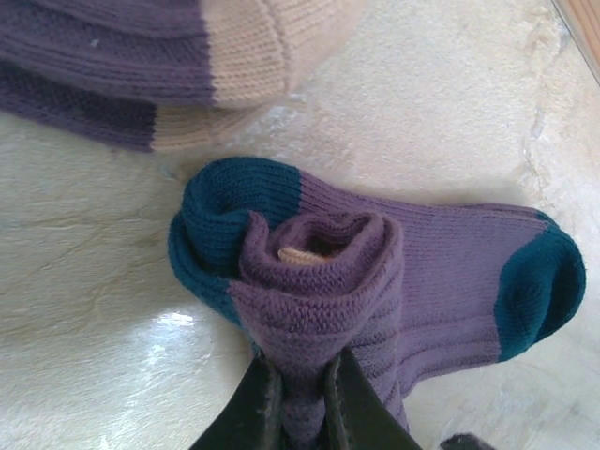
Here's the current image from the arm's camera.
Give me the depth of point (518, 120). Report lengths in centimeters.
15.8 centimeters
Give me the depth of point (260, 52). Report lengths in centimeters.
6.4 centimeters
Give me the depth of point (261, 204). Report lengths in centimeters.
10.3 centimeters
Give me the depth of point (396, 79). Report lengths in centimeters.
11.9 centimeters
Give me the depth of point (132, 46). Report lengths in centimeters.
6.3 centimeters
Give me the depth of point (593, 265). Report lengths in centimeters.
24.0 centimeters
From the viewpoint of this shot, is point (58, 363) under 4.9 centimeters away?
No
How far would I have to move to get from point (58, 363) to point (396, 79) in a straight line? Report lengths in centimeters.
12.8 centimeters
